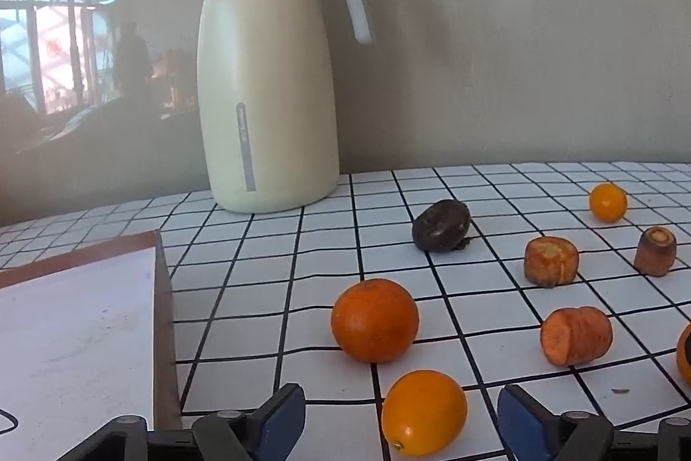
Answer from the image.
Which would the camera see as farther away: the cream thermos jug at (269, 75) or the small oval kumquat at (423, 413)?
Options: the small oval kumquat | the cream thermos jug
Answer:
the cream thermos jug
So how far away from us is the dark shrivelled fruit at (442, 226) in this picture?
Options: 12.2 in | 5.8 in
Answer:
12.2 in
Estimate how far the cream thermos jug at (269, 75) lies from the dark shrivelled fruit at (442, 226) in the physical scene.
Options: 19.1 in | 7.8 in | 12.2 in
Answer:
7.8 in
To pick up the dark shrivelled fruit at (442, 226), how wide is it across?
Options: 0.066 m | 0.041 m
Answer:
0.041 m
